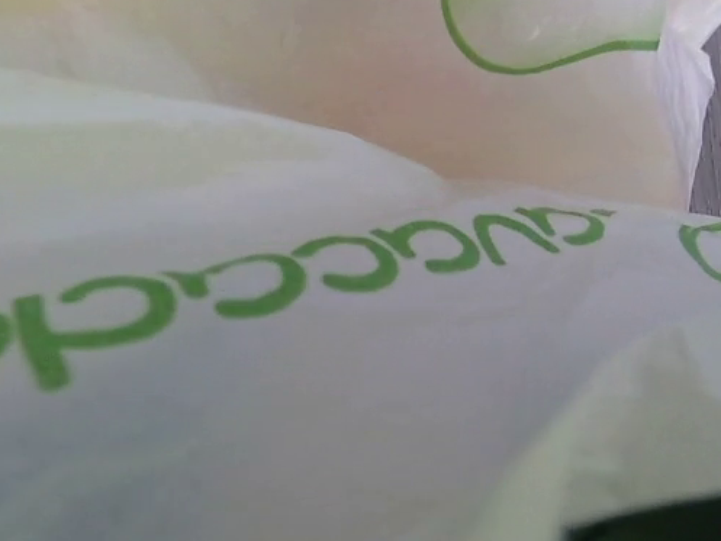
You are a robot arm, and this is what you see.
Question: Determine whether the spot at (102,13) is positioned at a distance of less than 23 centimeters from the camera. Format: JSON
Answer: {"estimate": true}

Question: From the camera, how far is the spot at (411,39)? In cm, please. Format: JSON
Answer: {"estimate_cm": 19.7}

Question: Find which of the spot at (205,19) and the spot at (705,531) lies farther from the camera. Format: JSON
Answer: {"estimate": "spot at (205,19)"}

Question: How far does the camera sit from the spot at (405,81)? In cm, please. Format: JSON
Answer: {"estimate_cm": 20.0}

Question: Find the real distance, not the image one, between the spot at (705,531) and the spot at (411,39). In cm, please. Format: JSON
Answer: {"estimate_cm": 17.7}

